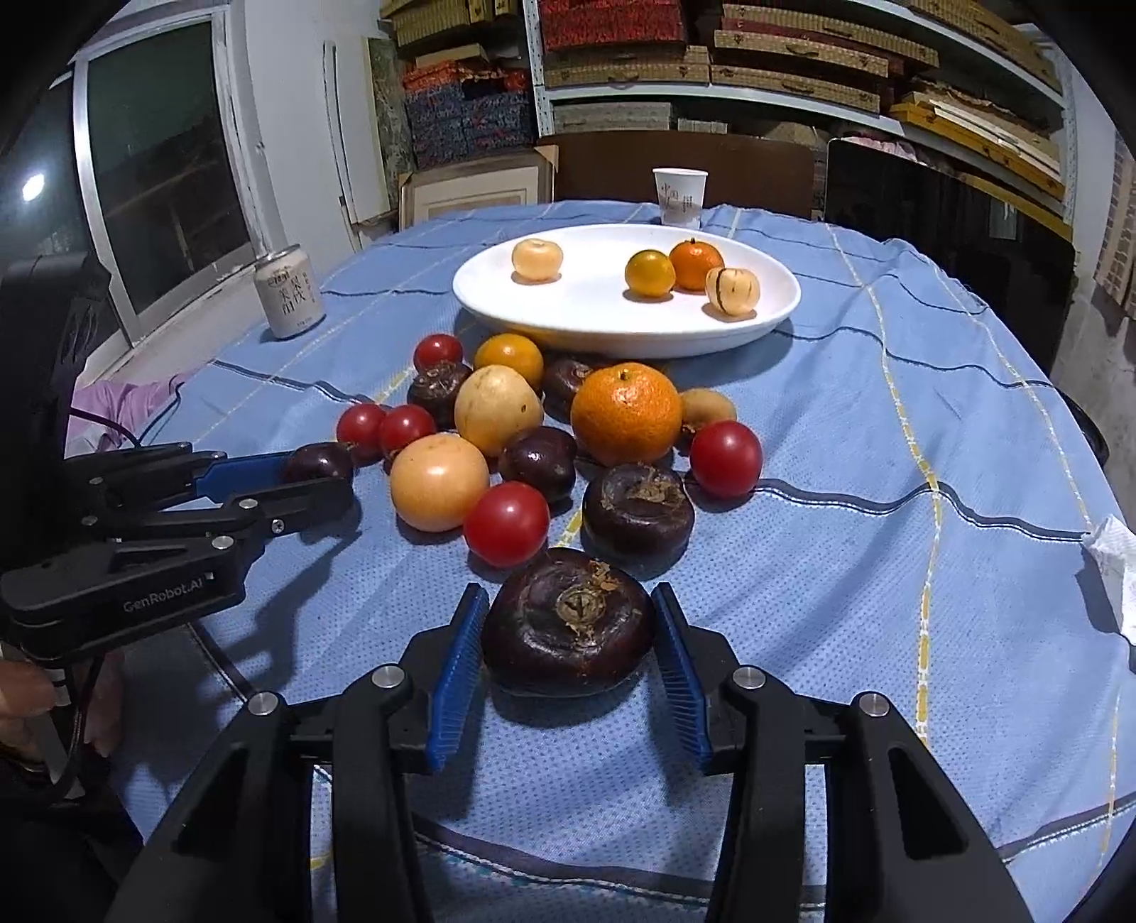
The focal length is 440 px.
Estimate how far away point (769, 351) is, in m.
0.257
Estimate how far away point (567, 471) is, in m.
0.169
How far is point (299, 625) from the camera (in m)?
0.142
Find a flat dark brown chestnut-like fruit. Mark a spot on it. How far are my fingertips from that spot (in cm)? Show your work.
Where the fingertips would meet: pixel (574, 604), depth ≈ 12.9 cm
Flat dark brown chestnut-like fruit: pixel (568, 630), depth ≈ 10.6 cm
Forward = object depth - fingertip depth = 10.6 - 12.9 = -2.3 cm
Right of the fingertips ≈ -0.2 cm
Down from the fingertips ≈ 0.1 cm
Distance = √(forward² + right² + down²) = √((-2.3)² + (-0.2)² + 0.1²) = 2.3 cm
